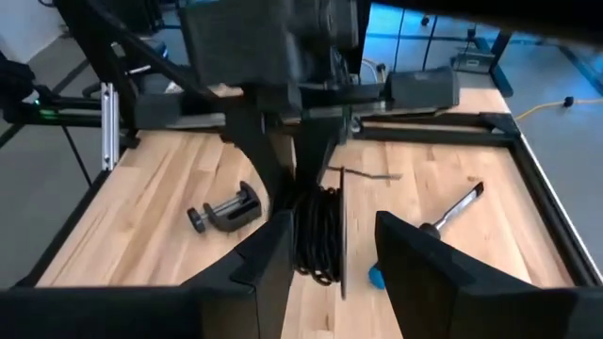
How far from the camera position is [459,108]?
25.20 inches

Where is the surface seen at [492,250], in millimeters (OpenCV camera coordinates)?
(266, 116, 434)

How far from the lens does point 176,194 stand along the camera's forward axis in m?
0.507

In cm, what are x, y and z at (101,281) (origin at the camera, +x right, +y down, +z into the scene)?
(-28.2, 15.1, 41.2)

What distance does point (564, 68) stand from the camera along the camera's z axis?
2200 mm

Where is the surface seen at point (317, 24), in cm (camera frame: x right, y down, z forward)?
(0.4, -5.4, 11.1)

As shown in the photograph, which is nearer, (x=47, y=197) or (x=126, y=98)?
(x=126, y=98)

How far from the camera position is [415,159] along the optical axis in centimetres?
55.3

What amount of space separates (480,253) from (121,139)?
649 millimetres

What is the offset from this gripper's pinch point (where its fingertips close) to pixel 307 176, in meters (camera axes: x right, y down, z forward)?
(-0.010, -0.015, 0.065)

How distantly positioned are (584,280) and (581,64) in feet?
8.677

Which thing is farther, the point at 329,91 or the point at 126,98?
the point at 126,98

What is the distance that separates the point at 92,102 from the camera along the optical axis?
2.104 feet

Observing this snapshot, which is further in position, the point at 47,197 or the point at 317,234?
the point at 47,197

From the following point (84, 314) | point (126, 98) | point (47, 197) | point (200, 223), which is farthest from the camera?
point (47, 197)

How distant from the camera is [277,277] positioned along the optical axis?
77 mm

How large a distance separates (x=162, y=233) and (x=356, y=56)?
0.634 meters

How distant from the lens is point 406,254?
0.079 meters

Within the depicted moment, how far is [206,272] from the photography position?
6.4 cm

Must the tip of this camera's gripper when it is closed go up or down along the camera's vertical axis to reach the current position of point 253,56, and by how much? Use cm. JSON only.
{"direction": "up", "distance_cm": 6.0}

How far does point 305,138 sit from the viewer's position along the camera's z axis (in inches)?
6.46

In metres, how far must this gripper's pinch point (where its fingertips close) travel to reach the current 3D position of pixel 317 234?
0.054

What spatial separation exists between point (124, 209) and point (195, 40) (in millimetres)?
471

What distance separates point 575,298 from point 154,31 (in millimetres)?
3001

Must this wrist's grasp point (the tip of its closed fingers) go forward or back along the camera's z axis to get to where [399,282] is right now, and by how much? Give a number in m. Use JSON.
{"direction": "back", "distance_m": 0.025}

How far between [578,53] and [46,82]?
395.6 centimetres

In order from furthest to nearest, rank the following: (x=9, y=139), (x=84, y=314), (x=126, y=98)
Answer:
(x=9, y=139) > (x=126, y=98) > (x=84, y=314)
